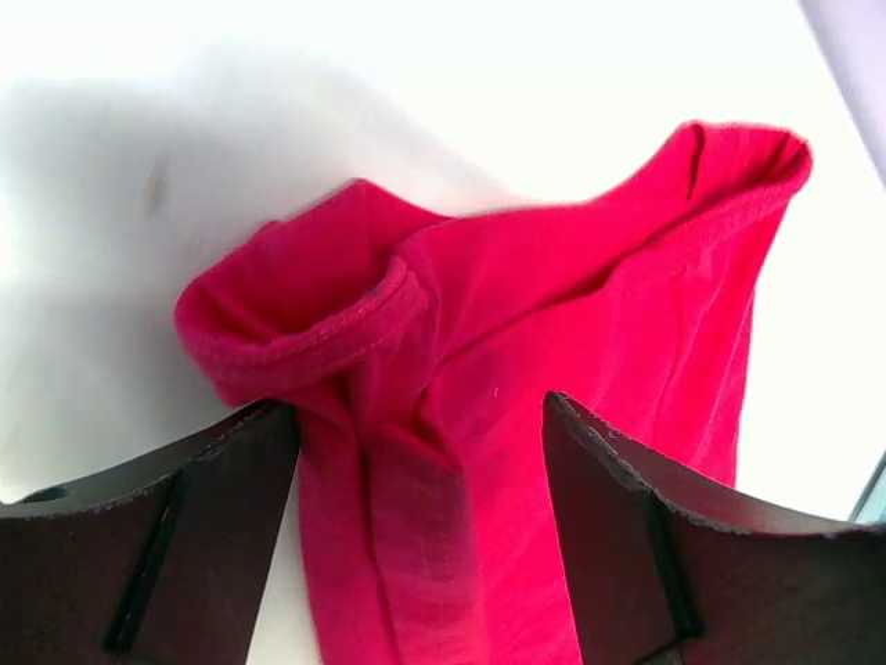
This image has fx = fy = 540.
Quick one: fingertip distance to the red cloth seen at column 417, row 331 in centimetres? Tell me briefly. About 1.9 cm.
